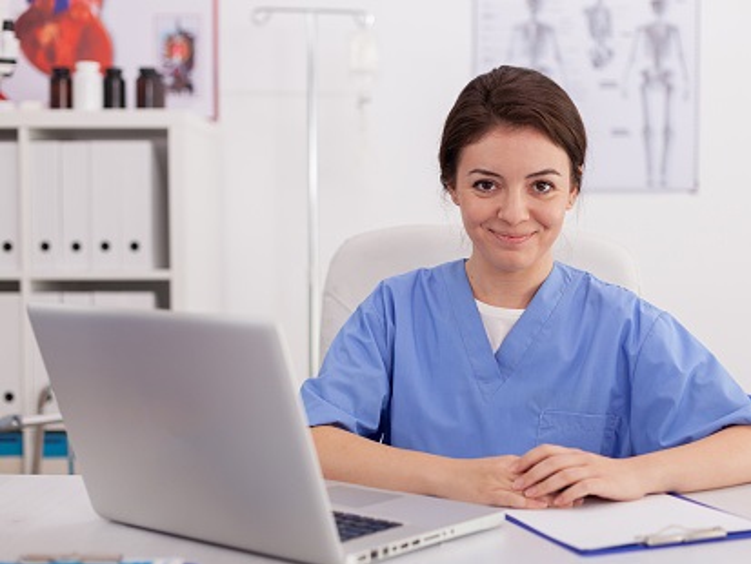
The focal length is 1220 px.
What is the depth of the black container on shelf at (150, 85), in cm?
270.9
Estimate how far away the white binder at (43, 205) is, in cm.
262.7
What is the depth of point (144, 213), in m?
2.61
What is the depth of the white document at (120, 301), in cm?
264.5
